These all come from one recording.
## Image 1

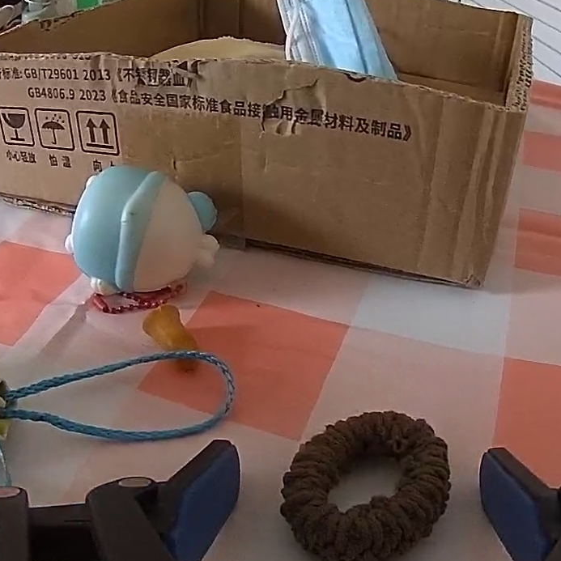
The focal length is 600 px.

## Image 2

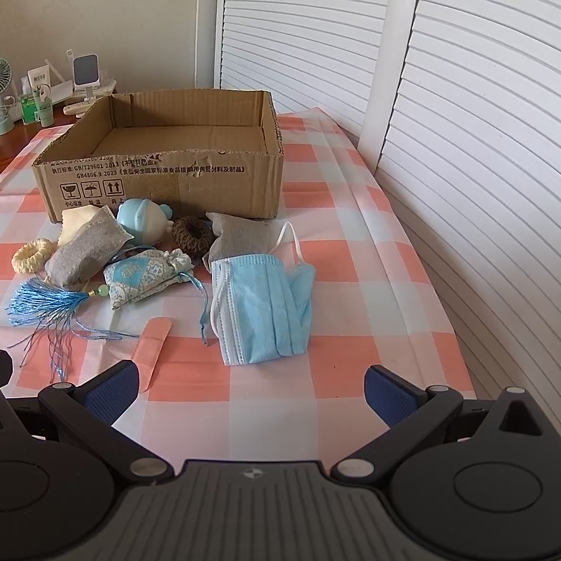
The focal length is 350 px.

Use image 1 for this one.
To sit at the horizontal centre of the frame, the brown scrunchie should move left.
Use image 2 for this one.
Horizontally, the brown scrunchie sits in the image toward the left.
